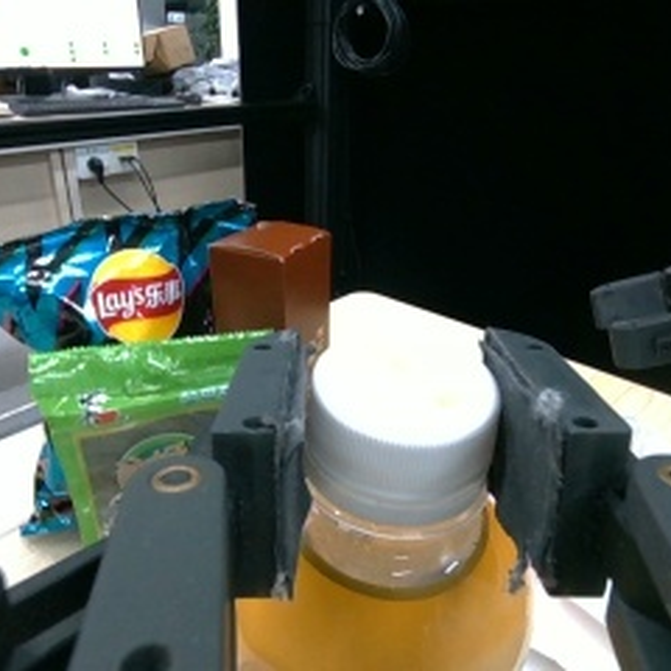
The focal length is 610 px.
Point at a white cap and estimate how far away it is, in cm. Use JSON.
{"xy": [403, 412], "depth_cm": 7.7}
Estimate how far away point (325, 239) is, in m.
0.343
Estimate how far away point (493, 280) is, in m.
1.347
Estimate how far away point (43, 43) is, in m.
1.644
